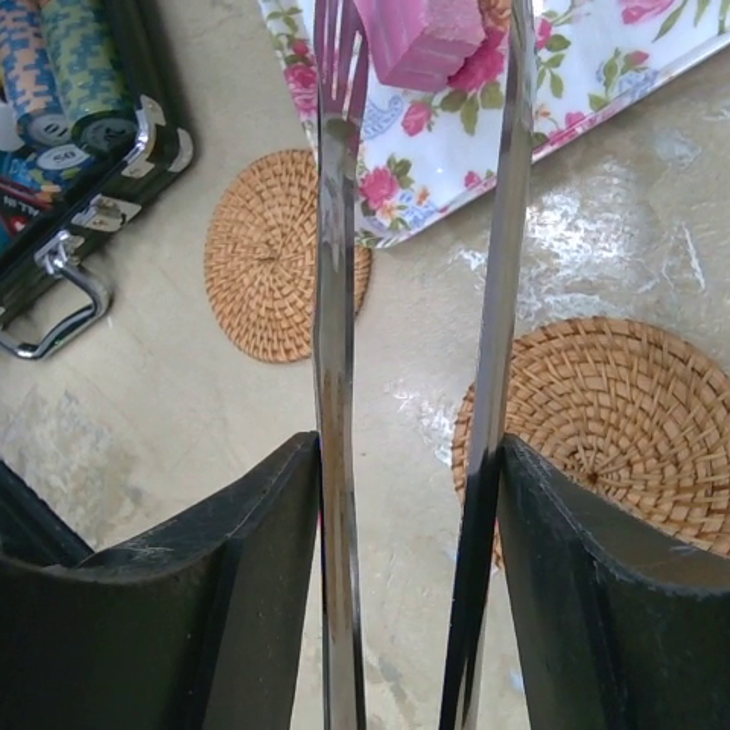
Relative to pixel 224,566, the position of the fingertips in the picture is higher.
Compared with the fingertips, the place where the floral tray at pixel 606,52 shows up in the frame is higher.
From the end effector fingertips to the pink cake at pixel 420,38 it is 14.4 centimeters.
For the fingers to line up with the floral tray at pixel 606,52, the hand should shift 6.6 centimeters right.
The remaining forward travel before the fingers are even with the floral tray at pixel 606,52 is 13.0 centimeters.
